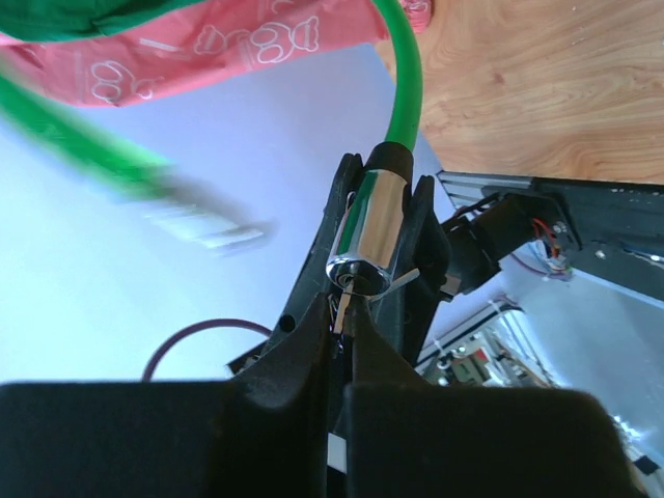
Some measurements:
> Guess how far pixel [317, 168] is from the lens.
The camera is 808 millimetres from pixel [317, 168].
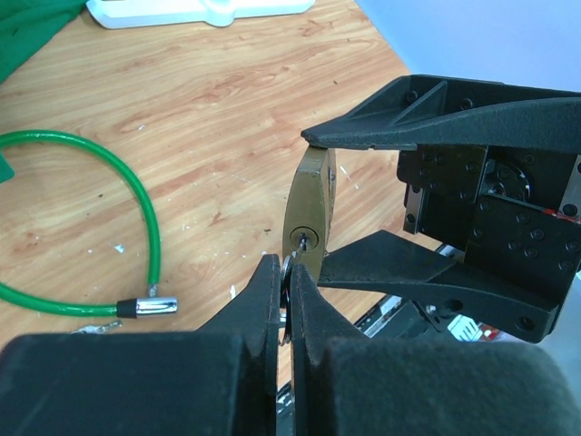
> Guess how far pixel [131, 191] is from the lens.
The camera is 449 millimetres from pixel [131, 191].
